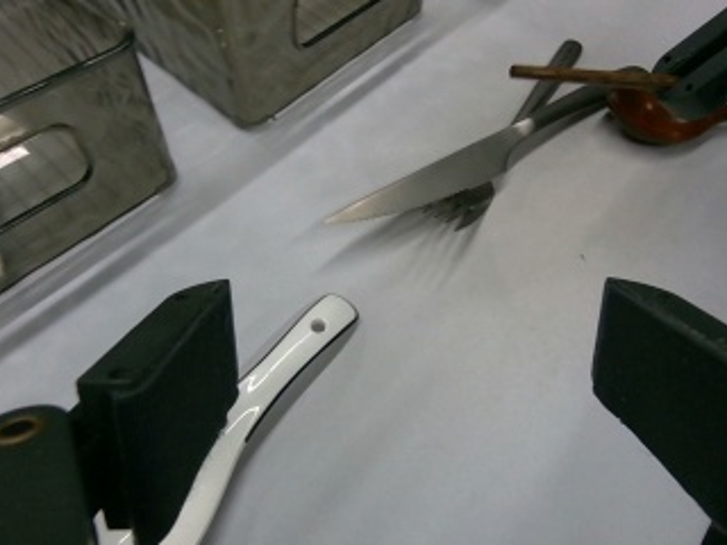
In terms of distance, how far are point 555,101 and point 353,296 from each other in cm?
17.4

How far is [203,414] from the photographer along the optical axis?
84mm

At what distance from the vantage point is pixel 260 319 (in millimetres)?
208

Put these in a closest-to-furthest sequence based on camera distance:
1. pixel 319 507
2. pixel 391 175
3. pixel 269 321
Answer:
pixel 319 507
pixel 269 321
pixel 391 175

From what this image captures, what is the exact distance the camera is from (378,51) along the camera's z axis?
0.948 ft

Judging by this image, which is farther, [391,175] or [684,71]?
[391,175]

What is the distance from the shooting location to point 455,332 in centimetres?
21.2

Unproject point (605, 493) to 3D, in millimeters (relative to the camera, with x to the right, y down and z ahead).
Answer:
(93, 86, 186)

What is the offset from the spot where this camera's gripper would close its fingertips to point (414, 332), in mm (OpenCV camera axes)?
(9, 18, 97)

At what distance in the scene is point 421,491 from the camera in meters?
0.182

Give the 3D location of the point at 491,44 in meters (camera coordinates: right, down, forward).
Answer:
(0.079, -0.141, 0.302)

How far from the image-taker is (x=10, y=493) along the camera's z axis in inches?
2.06

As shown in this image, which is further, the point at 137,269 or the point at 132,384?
the point at 137,269

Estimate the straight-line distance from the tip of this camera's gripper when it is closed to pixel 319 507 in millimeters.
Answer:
104

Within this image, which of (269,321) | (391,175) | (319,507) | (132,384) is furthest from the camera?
(391,175)

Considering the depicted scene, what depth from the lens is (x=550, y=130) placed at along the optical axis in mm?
272

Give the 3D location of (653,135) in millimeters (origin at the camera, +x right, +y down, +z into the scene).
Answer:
(157, -74, 261)

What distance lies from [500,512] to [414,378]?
2.31 inches

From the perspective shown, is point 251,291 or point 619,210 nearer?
point 251,291

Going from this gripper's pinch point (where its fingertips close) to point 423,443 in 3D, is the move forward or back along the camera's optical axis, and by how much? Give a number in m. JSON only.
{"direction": "forward", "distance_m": 0.077}

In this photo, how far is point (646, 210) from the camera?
0.825 ft

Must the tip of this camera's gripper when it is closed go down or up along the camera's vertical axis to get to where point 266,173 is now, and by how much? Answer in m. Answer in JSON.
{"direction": "up", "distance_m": 0.056}

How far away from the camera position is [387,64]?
0.935ft

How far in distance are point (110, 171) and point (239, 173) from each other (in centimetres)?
5.9

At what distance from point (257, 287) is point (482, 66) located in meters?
0.190

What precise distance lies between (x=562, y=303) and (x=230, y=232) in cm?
15.4

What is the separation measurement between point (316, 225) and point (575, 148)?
15.0 cm
